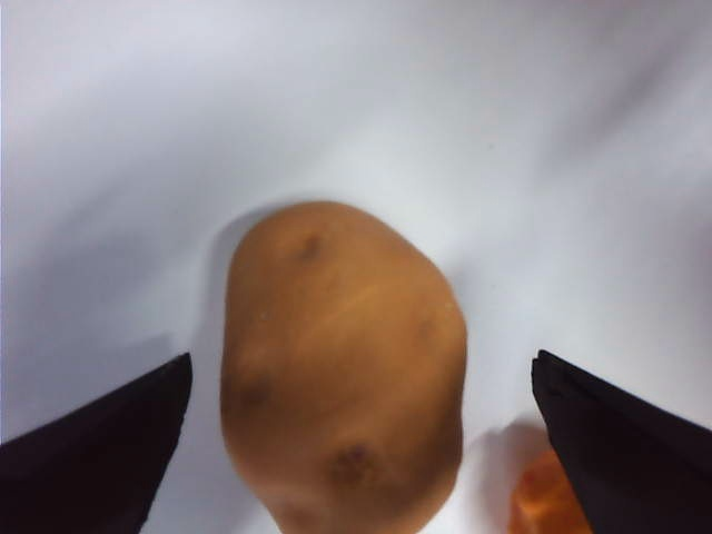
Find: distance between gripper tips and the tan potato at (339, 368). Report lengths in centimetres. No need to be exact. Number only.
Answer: 2
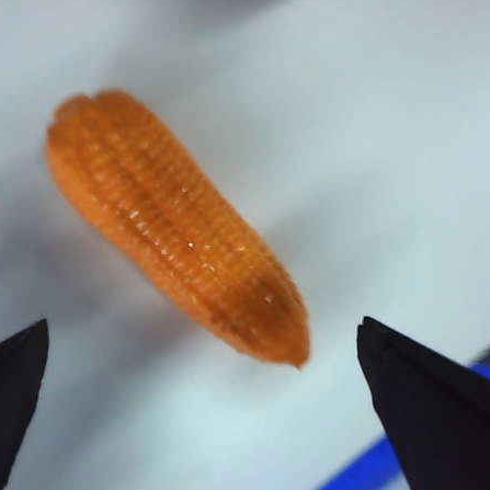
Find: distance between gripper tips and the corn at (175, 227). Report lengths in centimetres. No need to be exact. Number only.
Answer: 6
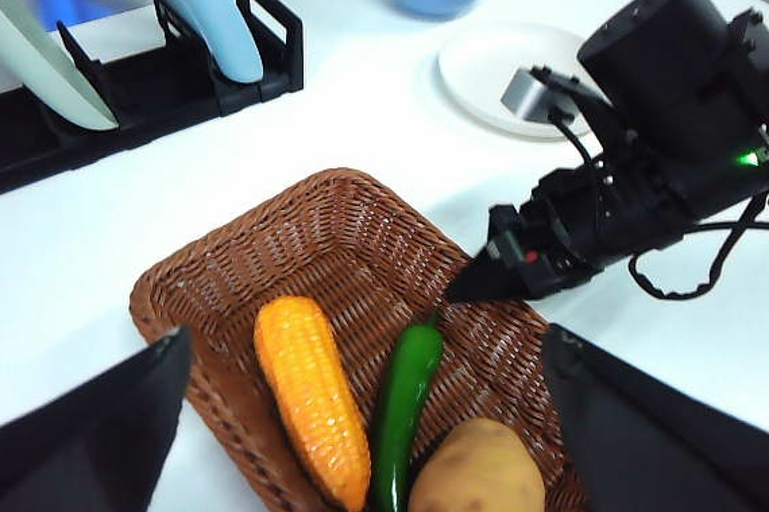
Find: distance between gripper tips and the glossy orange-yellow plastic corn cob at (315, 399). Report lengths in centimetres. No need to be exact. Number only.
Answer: 23
